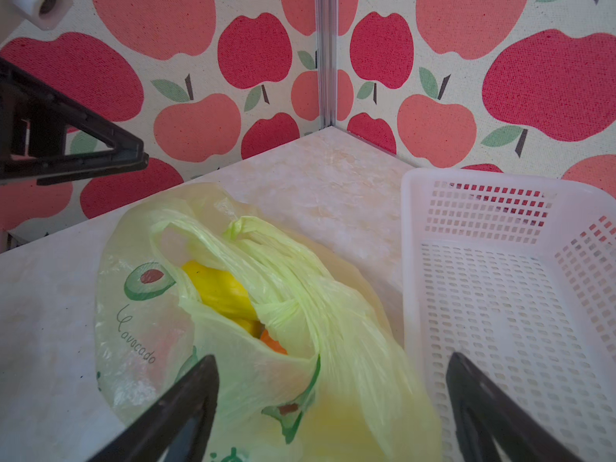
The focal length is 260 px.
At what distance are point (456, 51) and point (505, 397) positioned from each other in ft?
1.81

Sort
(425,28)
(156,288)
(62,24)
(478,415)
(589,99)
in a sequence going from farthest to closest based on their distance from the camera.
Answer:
1. (425,28)
2. (62,24)
3. (589,99)
4. (156,288)
5. (478,415)

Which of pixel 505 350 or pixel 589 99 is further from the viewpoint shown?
pixel 589 99

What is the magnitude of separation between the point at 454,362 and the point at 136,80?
0.62 m

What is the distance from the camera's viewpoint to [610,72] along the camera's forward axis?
29.9 centimetres

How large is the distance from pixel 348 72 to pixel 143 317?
0.68m

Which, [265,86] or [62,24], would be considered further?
[265,86]

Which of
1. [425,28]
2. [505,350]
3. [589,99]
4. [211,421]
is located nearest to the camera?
[211,421]

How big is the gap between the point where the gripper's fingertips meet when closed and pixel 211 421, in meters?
0.04

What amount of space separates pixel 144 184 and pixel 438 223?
1.970ft

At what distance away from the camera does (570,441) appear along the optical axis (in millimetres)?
222

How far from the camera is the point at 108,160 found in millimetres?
176

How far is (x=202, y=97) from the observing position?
1.873ft

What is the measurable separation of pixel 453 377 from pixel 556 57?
0.49m

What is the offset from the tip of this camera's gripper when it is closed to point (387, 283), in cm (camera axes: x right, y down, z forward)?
(10.6, 2.3, 26.5)

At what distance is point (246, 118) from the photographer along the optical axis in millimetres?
651

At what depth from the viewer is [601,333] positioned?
0.865 feet

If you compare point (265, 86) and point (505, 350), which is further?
point (265, 86)

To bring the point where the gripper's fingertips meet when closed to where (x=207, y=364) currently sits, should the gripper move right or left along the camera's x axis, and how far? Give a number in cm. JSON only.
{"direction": "left", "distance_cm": 4.1}

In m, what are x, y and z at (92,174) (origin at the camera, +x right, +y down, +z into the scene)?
(-0.135, -0.034, 0.176)

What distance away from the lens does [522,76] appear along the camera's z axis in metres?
0.38

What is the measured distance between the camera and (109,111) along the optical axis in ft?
1.63

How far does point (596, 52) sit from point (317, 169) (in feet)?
1.53

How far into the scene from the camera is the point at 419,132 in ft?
1.84

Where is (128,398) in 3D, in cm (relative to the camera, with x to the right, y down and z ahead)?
(-10.6, 9.3, 17.0)

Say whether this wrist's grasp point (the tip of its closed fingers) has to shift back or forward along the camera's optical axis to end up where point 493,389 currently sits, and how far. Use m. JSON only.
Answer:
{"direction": "back", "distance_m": 0.025}

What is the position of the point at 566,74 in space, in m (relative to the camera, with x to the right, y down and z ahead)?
(0.378, -0.213, 0.334)
